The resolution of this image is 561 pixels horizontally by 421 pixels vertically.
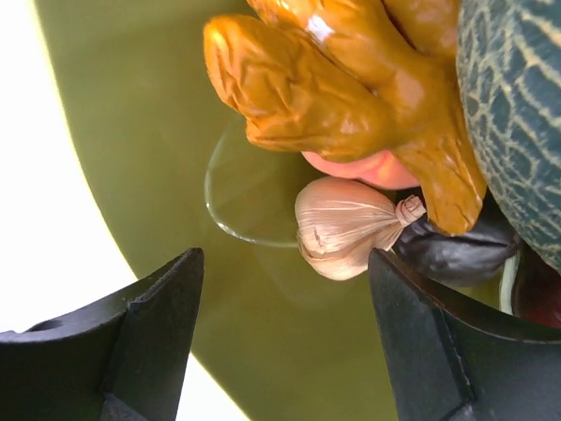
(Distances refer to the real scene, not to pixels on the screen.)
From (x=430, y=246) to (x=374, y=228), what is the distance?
2.9 centimetres

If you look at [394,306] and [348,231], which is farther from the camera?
[348,231]

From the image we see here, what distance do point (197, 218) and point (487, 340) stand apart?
12.0 cm

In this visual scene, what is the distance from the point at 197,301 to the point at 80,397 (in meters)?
0.075

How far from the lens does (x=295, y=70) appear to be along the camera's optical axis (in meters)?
0.094

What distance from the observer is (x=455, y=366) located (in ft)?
0.239

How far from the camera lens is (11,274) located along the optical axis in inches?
8.86

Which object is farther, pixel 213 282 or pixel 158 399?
pixel 213 282

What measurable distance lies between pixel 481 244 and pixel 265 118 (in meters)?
0.110

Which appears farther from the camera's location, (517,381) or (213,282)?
(213,282)

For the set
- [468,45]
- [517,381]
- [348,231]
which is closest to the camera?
[517,381]

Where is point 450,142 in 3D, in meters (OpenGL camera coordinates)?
(0.049, 0.019, -0.104)

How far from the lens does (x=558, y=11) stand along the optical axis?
55 millimetres

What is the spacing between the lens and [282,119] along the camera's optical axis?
0.320 feet

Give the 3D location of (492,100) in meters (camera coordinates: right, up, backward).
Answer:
(0.043, 0.022, -0.073)

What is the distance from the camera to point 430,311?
0.086 meters

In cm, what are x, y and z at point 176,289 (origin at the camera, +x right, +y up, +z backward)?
(-3.2, -2.5, -11.6)

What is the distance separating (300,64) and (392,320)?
0.083 m

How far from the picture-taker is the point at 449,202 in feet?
0.370

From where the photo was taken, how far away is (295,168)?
174 millimetres

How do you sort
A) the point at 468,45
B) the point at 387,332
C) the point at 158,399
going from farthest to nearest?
the point at 387,332, the point at 158,399, the point at 468,45

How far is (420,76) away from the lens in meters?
0.096

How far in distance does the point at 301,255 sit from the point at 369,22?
0.326ft
